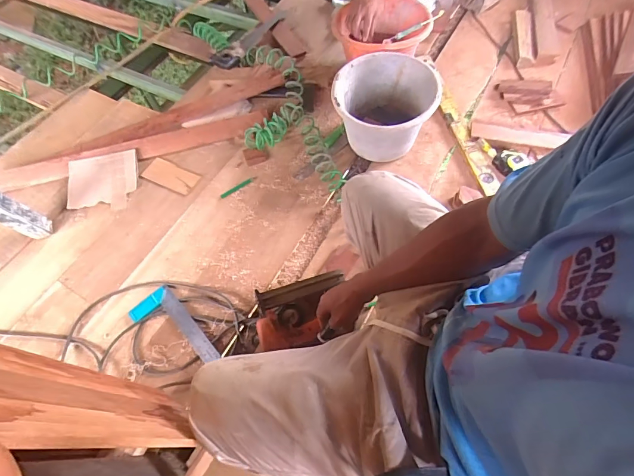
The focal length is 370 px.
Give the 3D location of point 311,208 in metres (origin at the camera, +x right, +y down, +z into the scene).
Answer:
(-0.014, -0.083, 1.036)

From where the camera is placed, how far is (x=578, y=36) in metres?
1.11

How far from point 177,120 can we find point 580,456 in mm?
1244

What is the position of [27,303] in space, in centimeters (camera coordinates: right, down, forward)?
(-76.4, 17.2, 96.8)

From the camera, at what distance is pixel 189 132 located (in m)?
1.16

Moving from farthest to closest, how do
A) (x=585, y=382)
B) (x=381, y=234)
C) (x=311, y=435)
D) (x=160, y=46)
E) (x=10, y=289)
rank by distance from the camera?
(x=160, y=46), (x=10, y=289), (x=381, y=234), (x=311, y=435), (x=585, y=382)

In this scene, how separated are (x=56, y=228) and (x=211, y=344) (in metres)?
0.60

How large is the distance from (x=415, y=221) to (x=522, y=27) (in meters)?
0.98

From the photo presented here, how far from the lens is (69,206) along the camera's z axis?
3.577ft

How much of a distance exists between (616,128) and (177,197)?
104.0cm

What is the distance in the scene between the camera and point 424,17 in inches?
43.46

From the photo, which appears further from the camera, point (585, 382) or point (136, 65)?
point (136, 65)

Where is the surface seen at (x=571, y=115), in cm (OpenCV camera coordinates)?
(71.1, -34.2, 102.7)

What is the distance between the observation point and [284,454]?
0.49 m

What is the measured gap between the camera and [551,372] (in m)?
0.24

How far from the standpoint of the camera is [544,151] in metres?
0.96

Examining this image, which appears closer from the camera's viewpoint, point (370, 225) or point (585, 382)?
point (585, 382)

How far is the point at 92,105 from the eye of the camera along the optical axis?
1246mm

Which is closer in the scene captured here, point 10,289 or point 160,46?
point 10,289

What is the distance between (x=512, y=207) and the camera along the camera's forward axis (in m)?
0.38

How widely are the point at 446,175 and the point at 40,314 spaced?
3.707 feet

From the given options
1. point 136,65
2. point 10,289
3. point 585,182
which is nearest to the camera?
point 585,182

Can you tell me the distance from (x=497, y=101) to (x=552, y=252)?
972 millimetres
